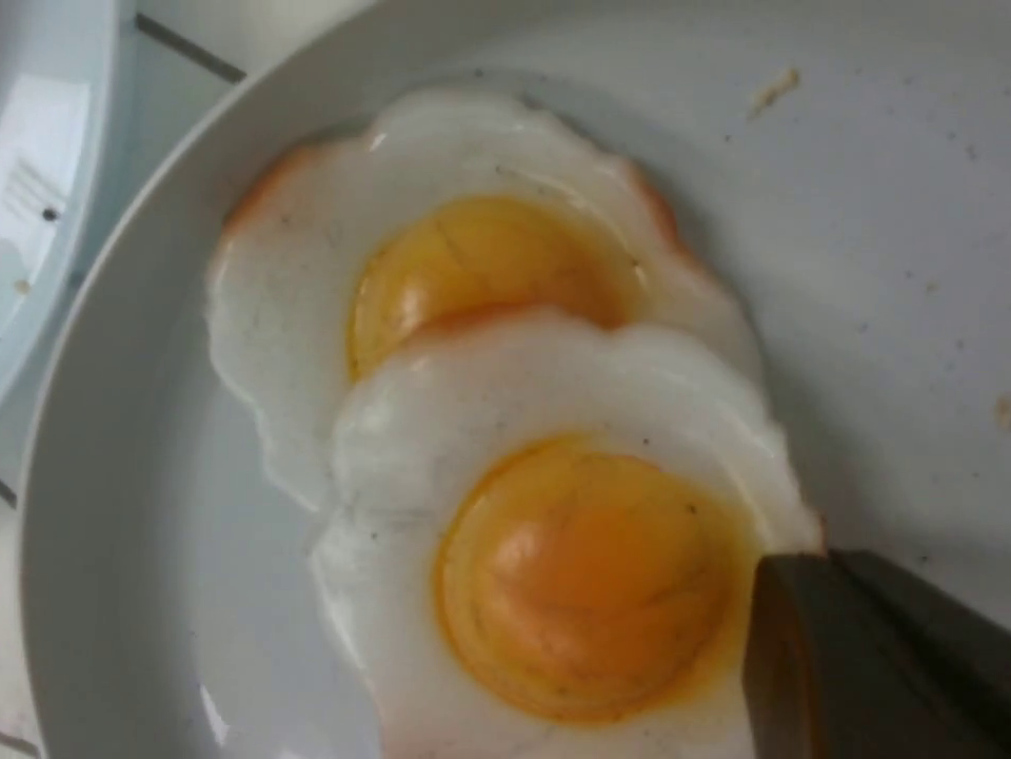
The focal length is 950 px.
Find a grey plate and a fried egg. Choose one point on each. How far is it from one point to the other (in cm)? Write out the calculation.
Grey plate: at (889, 207), depth: about 13.0 cm
Fried egg: at (571, 499), depth: about 12.6 cm
Offset across the image: about 5.9 cm
Depth offset = 13.0 - 12.6 = 0.4 cm
Straight-line distance = sqrt(offset across the image^2 + depth offset^2) = sqrt(5.9^2 + 0.4^2) = 5.9 cm
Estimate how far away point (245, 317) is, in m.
0.143
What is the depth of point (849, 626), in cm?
9.4
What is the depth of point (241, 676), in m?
0.160
